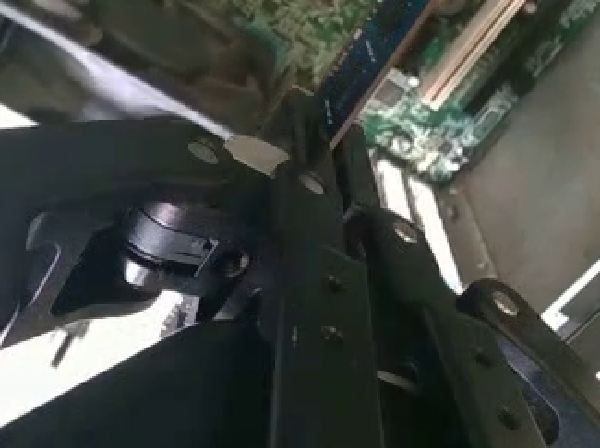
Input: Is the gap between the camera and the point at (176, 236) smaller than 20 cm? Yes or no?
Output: yes
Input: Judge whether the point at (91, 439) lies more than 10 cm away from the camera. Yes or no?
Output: no
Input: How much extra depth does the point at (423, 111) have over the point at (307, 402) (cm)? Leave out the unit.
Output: 28.6
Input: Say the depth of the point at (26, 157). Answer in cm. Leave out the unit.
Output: 9.1
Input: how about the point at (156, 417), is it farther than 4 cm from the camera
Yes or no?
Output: yes
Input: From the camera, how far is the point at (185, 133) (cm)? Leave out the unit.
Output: 11.3
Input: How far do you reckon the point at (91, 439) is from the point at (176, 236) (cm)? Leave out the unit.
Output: 4.1
